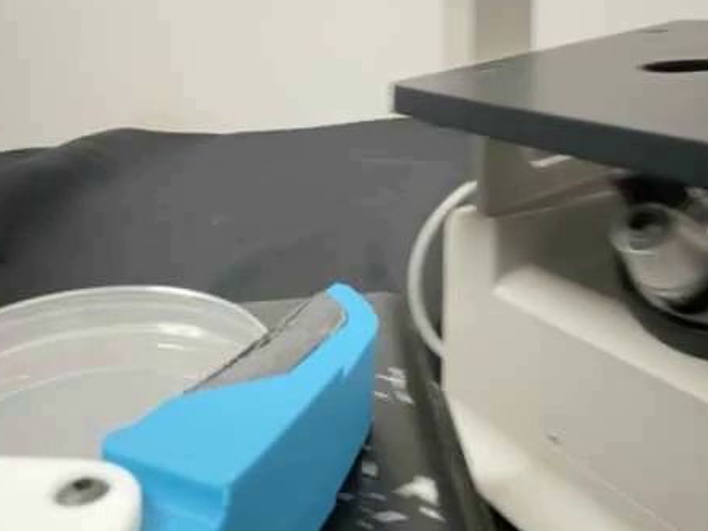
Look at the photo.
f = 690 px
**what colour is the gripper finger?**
It's bright blue with a grey pad.

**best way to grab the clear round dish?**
Lightly, by the rim

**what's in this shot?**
A gripper finger by a clear round dish, with a microscope with a dark flat stage on the right and dark fabric behind.

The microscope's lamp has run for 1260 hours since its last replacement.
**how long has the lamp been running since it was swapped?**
1260 hours

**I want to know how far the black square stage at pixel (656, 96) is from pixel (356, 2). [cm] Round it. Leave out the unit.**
84

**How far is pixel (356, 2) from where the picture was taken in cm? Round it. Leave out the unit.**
99

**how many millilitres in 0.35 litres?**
0.35 litres is 350 millilitres.

